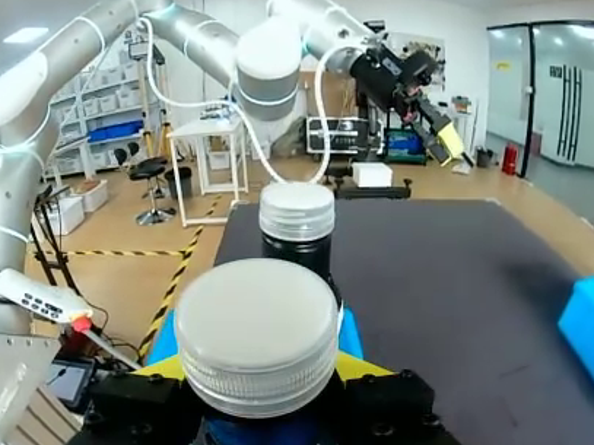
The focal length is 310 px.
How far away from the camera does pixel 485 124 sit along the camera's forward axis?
4.408m

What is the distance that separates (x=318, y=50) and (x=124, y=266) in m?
1.881

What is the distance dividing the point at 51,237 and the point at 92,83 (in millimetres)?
3680

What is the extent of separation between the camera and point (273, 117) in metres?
0.514

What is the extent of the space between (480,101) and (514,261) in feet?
16.729

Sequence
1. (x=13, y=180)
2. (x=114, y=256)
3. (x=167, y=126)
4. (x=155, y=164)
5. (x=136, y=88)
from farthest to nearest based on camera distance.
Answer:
1. (x=167, y=126)
2. (x=136, y=88)
3. (x=155, y=164)
4. (x=114, y=256)
5. (x=13, y=180)

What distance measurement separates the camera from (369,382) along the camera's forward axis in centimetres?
8.1

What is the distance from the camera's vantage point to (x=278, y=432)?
71 mm

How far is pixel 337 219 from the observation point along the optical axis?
0.606m

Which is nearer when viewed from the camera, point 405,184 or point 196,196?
point 405,184

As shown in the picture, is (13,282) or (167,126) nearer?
(13,282)

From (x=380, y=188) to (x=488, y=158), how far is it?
2707mm

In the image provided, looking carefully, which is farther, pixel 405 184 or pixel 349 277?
pixel 405 184

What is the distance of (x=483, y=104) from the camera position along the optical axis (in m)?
4.252

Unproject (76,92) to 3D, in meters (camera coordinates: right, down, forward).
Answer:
(-3.138, -1.964, 3.351)

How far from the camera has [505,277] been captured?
1.377 ft

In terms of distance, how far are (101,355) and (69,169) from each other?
3847 mm

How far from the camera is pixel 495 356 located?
0.283 m

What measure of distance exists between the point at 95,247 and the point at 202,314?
2.473 metres

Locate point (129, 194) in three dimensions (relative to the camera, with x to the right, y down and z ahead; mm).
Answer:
(-1818, -326, 3011)

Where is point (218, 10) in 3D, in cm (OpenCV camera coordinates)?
(-104.4, -301.9, 351.4)

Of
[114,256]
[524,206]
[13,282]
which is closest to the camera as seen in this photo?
[13,282]

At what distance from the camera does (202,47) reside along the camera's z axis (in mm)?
484
